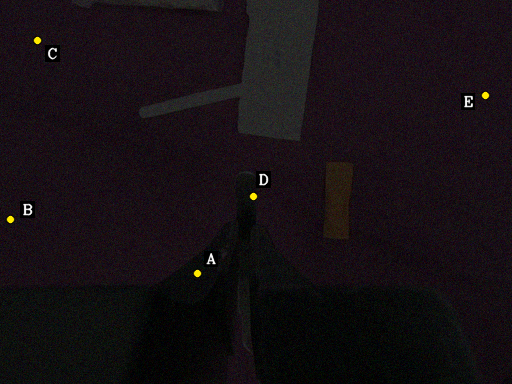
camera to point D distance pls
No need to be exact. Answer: 14 cm
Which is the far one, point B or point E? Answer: point B
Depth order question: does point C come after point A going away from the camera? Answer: yes
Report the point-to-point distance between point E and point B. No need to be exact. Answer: 41 cm
